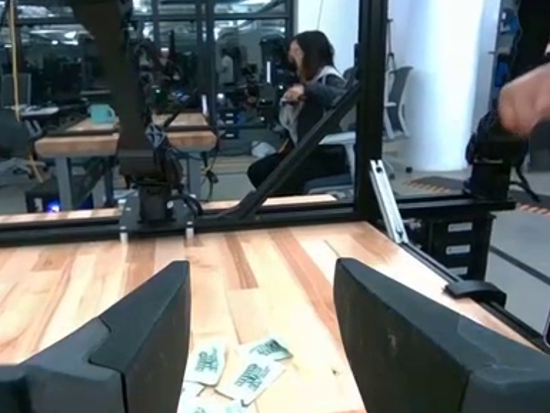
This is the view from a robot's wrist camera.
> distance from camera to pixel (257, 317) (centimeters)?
~51.3 centimeters
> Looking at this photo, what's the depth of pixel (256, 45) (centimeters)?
~445.3 centimeters
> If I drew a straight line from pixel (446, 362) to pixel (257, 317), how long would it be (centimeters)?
~46.2 centimeters
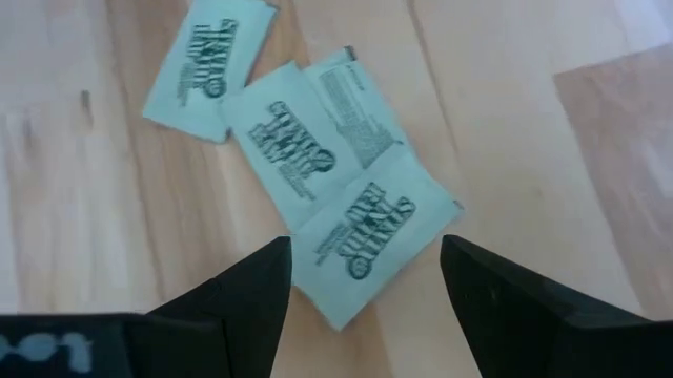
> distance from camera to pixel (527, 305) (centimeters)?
~6.5 centimeters
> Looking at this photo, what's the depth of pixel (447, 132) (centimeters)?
~12.4 centimeters
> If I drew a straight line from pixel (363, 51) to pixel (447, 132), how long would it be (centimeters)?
~4.5 centimeters
